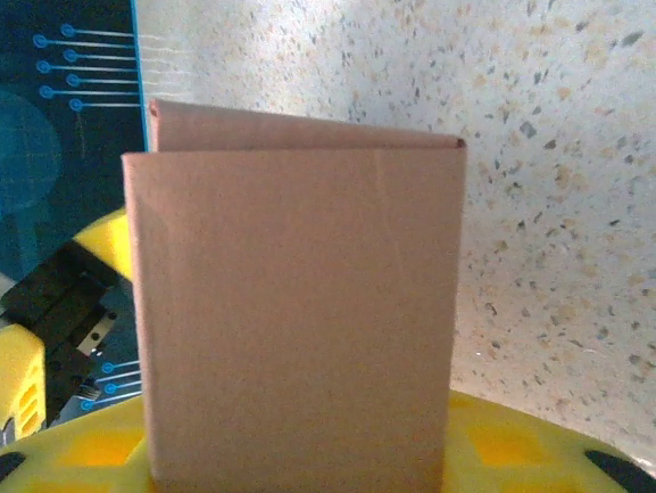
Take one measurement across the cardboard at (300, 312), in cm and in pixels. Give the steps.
Real size ≈ 4.0 cm
Edge pixels: (135, 301), (453, 323)
Size in the image = √((453 − 135)² + (323 − 301)²) = 319 px
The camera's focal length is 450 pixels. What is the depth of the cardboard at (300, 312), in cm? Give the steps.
Depth = focal length × real size ÷ size in the image = 450 × 4.0 ÷ 319 = 5.6 cm
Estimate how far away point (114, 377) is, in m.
0.745
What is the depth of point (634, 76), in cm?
9.3
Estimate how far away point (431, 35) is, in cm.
14.1
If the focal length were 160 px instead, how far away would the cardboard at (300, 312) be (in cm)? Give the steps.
Depth = focal length × real size ÷ size in the image = 160 × 4.0 ÷ 319 = 2.0 cm
